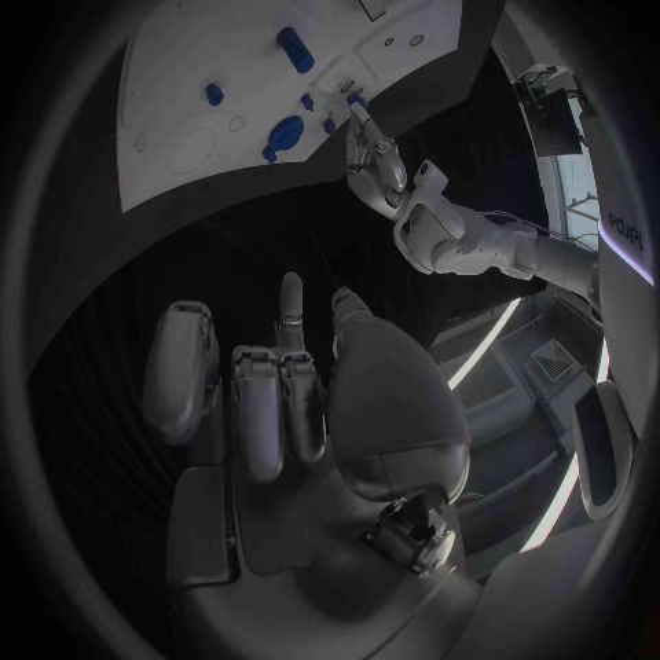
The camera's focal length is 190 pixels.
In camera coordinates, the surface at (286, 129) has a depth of 0.211m.
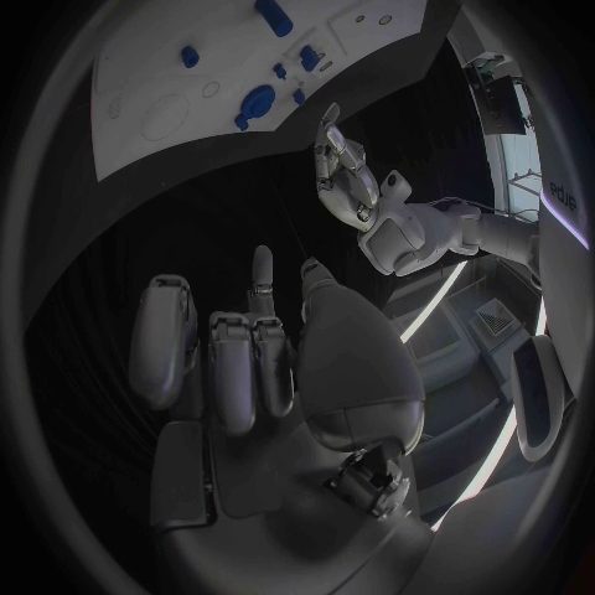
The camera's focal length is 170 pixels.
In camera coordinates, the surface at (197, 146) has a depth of 0.215m.
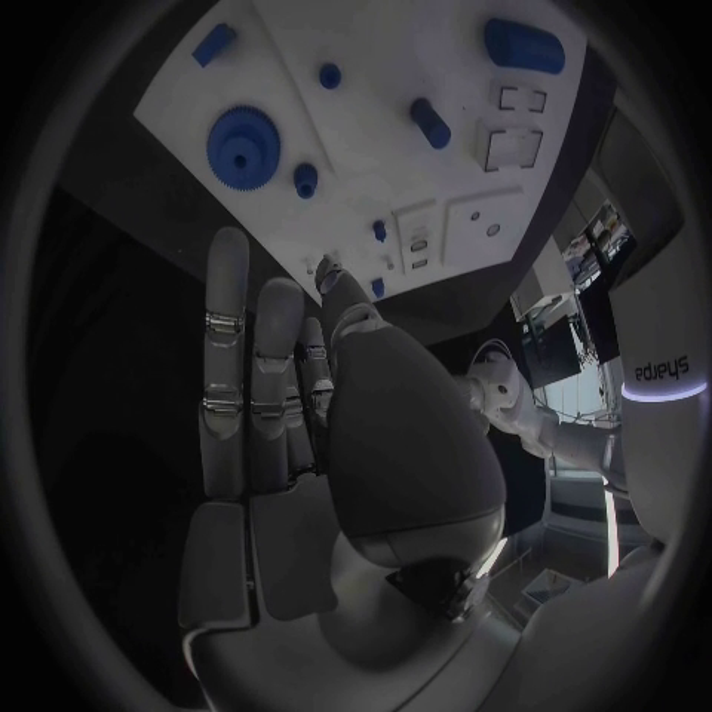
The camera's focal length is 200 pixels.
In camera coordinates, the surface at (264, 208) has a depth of 0.171m.
